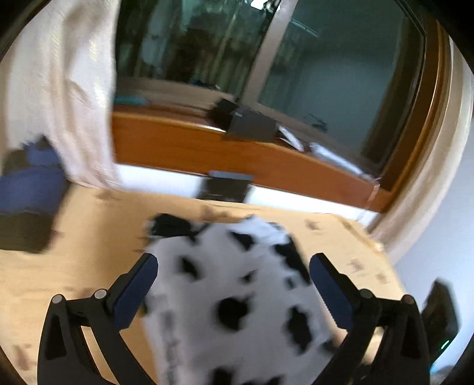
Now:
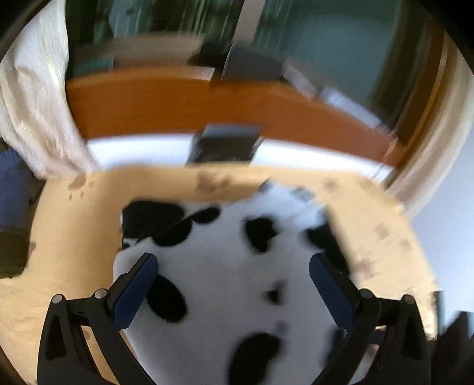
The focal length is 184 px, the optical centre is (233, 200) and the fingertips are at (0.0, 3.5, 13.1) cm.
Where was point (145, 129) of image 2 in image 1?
[166, 165]
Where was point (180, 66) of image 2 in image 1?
[198, 117]
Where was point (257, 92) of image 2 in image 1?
[254, 147]
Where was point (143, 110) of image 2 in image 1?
[167, 149]
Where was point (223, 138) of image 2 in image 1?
[225, 182]
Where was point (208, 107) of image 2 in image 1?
[216, 155]
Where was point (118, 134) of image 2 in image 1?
[145, 164]
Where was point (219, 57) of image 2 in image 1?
[227, 115]
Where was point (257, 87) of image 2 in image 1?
[255, 142]
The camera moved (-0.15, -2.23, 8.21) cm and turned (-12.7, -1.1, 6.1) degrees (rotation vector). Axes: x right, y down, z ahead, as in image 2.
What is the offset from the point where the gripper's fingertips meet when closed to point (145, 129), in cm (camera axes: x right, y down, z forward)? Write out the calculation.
Same point in image 1: (166, 165)
Lens distortion: too large to triangulate
Depth by eye ≈ 25.9 cm
Right of the camera ≈ -14.4 cm
Down from the camera ≈ -11.6 cm
From the fingertips = (right, down, depth) − fingertips = (-14.4, -11.6, 25.9) − (0.0, 3.5, 13.1) = (-14.4, -15.1, 12.8) cm
Would the fingertips close on that exact spot? no
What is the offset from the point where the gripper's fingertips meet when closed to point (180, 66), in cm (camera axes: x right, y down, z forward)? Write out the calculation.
Same point in image 1: (198, 117)
Lens distortion: too large to triangulate
Depth by eye ≈ 21.0 cm
Right of the camera ≈ -7.9 cm
Down from the camera ≈ -19.9 cm
From the fingertips = (right, down, depth) − fingertips = (-7.9, -19.9, 21.0) − (0.0, 3.5, 13.1) = (-7.9, -23.4, 7.9) cm
Would the fingertips close on that exact spot? no
